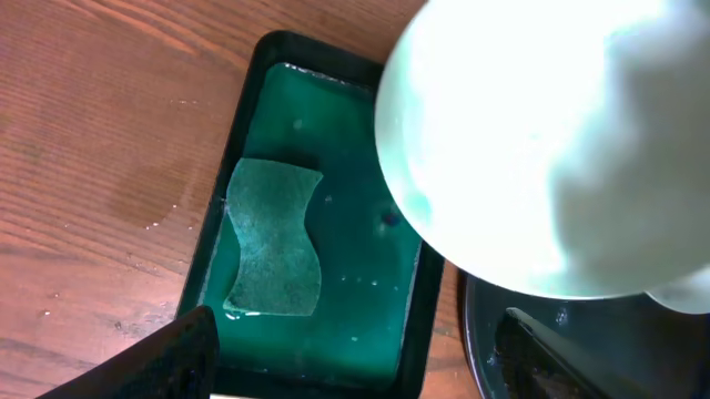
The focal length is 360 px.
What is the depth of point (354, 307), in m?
0.305
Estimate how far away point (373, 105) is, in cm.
33.0
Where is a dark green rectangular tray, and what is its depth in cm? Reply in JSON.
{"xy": [227, 166], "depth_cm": 29.0}
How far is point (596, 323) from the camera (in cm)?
36.6
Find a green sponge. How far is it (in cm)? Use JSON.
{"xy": [274, 239], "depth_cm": 29.0}
